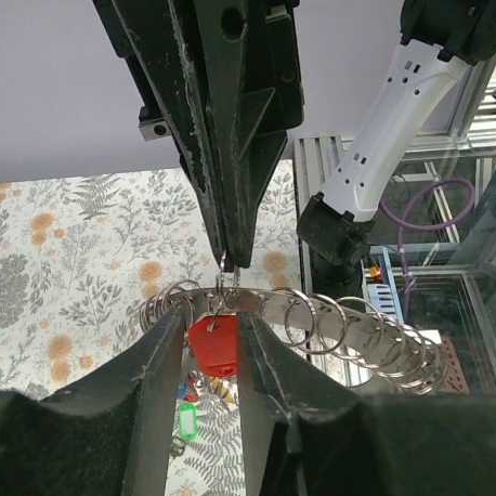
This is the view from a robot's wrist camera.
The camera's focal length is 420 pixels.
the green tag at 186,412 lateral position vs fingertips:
Left: 4 centimeters
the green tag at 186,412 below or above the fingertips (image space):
Below
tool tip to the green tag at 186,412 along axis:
12 centimeters
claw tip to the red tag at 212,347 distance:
2 centimeters
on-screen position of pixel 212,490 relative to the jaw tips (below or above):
Below
